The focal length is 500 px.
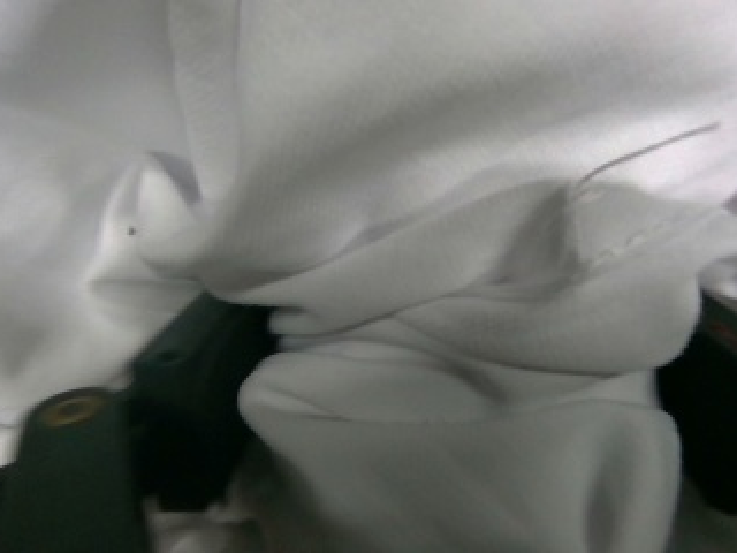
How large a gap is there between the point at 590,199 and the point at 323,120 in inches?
1.57

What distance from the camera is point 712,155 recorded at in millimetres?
75

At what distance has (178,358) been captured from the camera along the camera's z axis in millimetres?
71

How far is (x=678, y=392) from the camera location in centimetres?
7.6

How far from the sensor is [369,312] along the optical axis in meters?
0.076

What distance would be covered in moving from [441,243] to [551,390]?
0.090 feet

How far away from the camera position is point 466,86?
0.224 ft

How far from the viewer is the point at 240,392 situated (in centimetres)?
7.9

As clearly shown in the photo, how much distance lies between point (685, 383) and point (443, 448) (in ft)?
0.129

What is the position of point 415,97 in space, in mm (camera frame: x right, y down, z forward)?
(7, -25, 69)

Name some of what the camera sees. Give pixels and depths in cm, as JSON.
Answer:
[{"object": "cloth", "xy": [429, 173], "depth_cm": 7.4}]

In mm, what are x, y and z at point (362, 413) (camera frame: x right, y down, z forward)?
(-1, 21, 75)

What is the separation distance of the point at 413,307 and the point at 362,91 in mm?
32

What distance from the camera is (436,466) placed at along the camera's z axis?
0.228ft

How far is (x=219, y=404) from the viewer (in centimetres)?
7.5
